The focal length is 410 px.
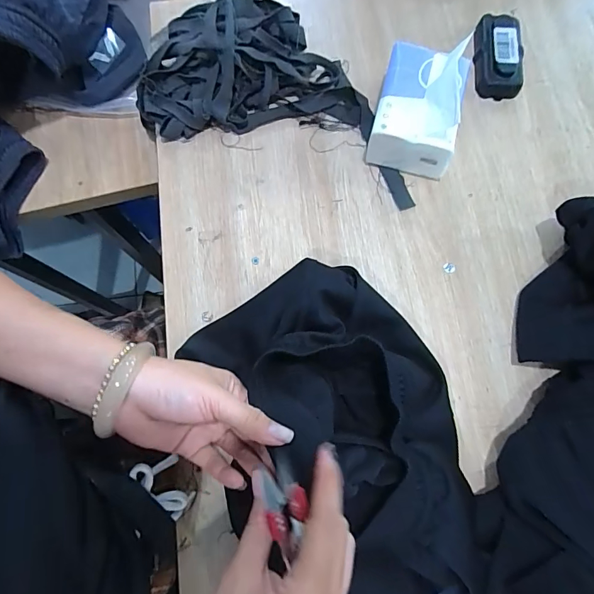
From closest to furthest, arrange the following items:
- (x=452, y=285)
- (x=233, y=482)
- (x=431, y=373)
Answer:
(x=233, y=482), (x=431, y=373), (x=452, y=285)

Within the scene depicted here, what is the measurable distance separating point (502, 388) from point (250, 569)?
0.954 ft

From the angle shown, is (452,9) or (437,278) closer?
(437,278)

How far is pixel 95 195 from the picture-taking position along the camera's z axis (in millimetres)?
505

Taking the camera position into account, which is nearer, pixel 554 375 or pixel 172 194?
pixel 554 375

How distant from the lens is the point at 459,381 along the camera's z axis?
1.310ft

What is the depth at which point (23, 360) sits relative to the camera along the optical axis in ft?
0.906

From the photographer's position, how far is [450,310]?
418mm

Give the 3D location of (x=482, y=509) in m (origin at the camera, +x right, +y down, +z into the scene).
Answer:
(0.161, 0.185, 0.355)

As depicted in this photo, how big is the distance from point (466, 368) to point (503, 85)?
1.087 ft

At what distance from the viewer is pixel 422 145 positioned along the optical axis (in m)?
0.413

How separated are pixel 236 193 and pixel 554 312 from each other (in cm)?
34.9

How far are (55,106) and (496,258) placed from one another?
57.6 centimetres

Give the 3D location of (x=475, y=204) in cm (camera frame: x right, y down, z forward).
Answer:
(19.7, -10.2, 45.1)

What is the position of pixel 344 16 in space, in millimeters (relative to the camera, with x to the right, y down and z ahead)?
(60, -352, 511)

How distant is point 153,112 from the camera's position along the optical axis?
47.3cm

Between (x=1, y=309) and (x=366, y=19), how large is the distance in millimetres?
516

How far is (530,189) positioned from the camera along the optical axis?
1.487 ft

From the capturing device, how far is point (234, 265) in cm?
43.6

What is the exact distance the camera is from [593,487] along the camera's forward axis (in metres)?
0.308

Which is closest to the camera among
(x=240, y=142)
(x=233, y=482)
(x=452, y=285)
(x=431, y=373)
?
(x=233, y=482)

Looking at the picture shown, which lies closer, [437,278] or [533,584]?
[533,584]
